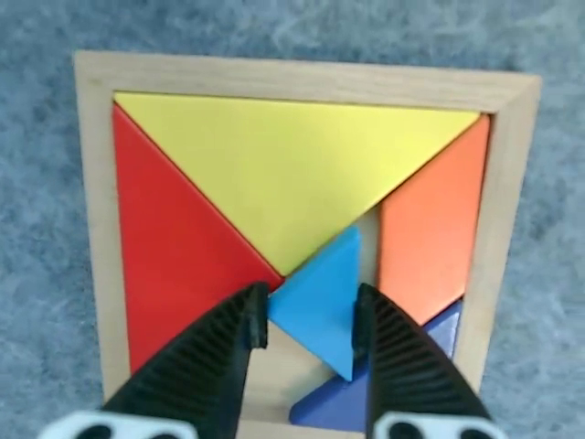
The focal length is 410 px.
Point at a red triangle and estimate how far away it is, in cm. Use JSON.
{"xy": [186, 256], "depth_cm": 12.4}
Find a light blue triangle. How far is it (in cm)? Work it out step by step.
Pixel: (312, 306)
Edges: (270, 298), (354, 303)
Apparent span = sqrt((354 - 270)**2 + (303 - 298)**2) = 84 px
Real span ~ 2.4 cm
Depth = focal length * real span / apparent span = 410 * 2.4 / 84 = 11.7 cm
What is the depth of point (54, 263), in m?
0.133
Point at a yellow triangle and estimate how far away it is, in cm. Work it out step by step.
Pixel: (291, 171)
Edges: (287, 275), (297, 102)
Apparent span = sqrt((297 - 287)**2 + (275 - 102)**2) = 173 px
Real span ~ 4.9 cm
Depth = focal length * real span / apparent span = 410 * 4.9 / 173 = 11.6 cm
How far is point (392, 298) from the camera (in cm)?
12.4
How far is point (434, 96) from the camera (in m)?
0.106
